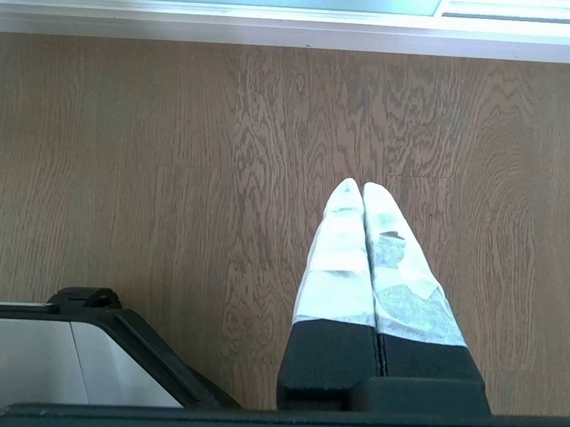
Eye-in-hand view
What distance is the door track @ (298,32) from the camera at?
Approx. 64.4 cm
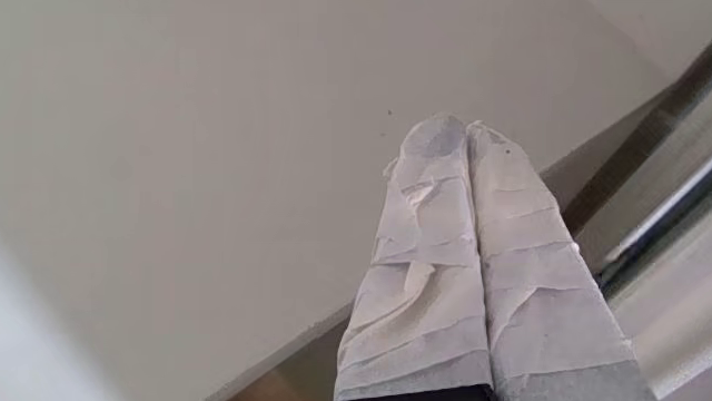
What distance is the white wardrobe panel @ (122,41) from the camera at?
Approx. 40.0 cm
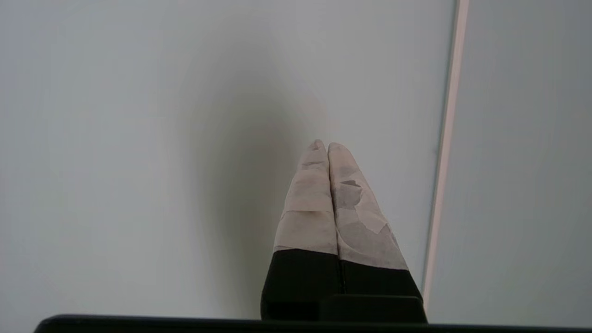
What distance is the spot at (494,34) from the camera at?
Approx. 38.6 cm
